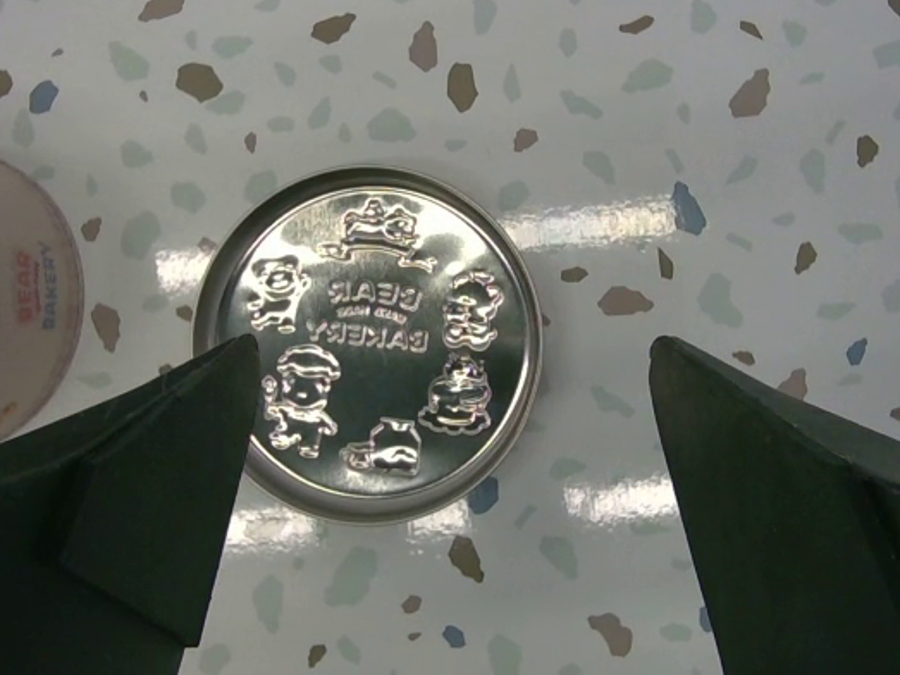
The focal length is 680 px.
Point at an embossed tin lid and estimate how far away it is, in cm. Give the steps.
Position in the image: (386, 300)
Opposite edges: (303, 179), (444, 504)
Span in the image = √((444 - 303)² + (504 - 179)²) = 354 px
Actual span ≈ 14.1 cm
Depth = focal length × actual span / span in the image = 680 × 14.1 / 354 = 27.1 cm
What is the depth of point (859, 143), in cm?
26.4
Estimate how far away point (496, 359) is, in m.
0.267
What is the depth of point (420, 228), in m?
0.273
